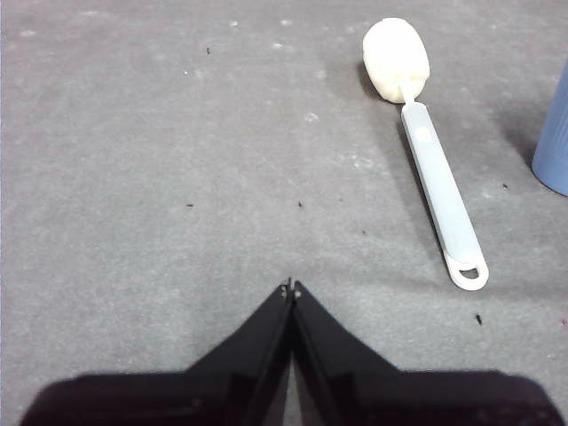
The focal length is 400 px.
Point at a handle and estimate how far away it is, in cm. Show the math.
Location: (456, 234)
Edges: (428, 200), (458, 191)
Span in the image = √((458 - 428)² + (200 - 191)²) = 31 px
True span ≈ 1.9 cm
Distance = focal length · true span / span in the image = 400 · 1.9 / 31 = 24.5 cm
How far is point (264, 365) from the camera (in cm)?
8.3
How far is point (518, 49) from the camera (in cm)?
45.7
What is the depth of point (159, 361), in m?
0.19
